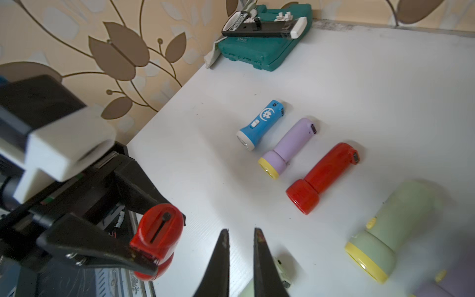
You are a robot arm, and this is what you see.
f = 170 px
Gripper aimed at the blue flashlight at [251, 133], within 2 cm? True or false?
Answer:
false
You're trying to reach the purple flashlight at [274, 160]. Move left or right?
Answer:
right
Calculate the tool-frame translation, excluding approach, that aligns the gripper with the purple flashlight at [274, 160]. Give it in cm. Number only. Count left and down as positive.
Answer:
(-6, 6)
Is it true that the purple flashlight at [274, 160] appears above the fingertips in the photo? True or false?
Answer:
true
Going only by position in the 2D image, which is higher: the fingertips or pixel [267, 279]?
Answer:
the fingertips
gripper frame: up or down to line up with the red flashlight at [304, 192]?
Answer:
down
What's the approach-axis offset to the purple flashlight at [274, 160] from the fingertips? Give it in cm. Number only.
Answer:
19
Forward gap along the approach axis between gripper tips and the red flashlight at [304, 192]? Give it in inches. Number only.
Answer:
5
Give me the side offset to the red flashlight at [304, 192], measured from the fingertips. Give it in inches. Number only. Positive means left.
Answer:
-4
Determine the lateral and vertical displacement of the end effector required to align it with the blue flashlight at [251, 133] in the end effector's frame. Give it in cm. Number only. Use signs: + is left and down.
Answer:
(-2, 4)
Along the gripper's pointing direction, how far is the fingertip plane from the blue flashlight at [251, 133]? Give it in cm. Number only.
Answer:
25
